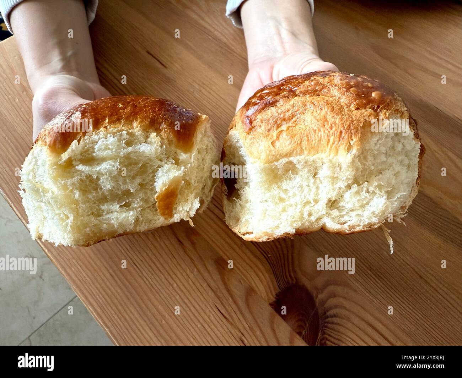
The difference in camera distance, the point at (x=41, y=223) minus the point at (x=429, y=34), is -0.126 m.
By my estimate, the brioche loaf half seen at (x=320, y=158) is 0.320 m from the camera.
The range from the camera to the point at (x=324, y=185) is 0.325 m.
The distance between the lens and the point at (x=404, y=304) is 0.406 m.
